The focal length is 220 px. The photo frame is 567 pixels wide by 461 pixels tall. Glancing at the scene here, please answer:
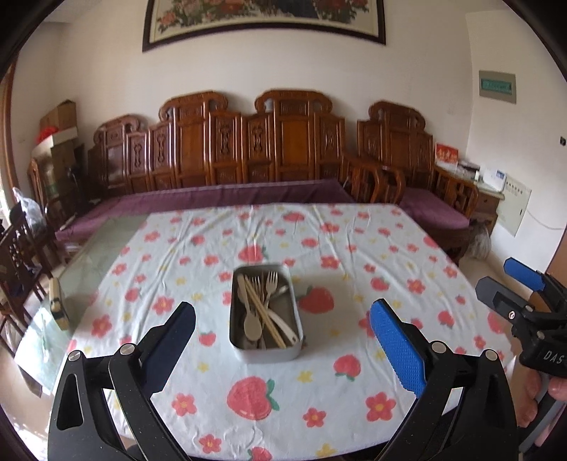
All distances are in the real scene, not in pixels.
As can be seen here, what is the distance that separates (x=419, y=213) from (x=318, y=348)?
1009 mm

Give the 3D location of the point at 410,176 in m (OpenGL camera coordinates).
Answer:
(0.983, 0.500, -1.432)

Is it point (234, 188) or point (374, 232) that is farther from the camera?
point (234, 188)

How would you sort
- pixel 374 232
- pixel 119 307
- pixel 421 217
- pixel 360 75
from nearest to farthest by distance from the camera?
pixel 119 307 < pixel 374 232 < pixel 421 217 < pixel 360 75

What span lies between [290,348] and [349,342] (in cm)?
13.3

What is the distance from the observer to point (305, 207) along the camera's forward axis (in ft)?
2.778

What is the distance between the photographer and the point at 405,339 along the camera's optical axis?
0.074m

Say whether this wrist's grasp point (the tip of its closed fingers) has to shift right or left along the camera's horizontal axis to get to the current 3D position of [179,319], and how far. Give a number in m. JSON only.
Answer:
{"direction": "left", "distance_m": 0.050}

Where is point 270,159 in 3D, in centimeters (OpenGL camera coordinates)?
(-8.6, 54.2, -137.2)

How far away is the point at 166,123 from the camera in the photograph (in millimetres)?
1219

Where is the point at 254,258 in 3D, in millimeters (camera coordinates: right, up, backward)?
(-76, -45, -581)

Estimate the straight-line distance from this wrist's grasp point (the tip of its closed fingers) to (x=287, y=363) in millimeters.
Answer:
273

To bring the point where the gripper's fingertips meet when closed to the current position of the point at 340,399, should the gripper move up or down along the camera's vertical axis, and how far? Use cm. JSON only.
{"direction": "down", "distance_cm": 22.0}

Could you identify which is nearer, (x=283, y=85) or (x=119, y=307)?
(x=119, y=307)

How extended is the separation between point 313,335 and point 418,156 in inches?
65.22

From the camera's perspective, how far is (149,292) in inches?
18.04

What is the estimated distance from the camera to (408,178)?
56.64 inches

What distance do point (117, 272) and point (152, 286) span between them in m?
0.167

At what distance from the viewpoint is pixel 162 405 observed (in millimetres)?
245

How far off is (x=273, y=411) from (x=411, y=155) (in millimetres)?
1767

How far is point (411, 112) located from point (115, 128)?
231.1cm

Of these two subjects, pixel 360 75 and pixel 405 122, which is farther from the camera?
pixel 405 122

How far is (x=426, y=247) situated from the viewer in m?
0.622

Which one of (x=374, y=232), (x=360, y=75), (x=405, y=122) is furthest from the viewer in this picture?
(x=405, y=122)

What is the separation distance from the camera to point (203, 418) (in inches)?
9.48

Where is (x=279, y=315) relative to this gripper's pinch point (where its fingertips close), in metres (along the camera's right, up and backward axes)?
(-0.007, -0.116, -0.295)

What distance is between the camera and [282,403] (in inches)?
10.81
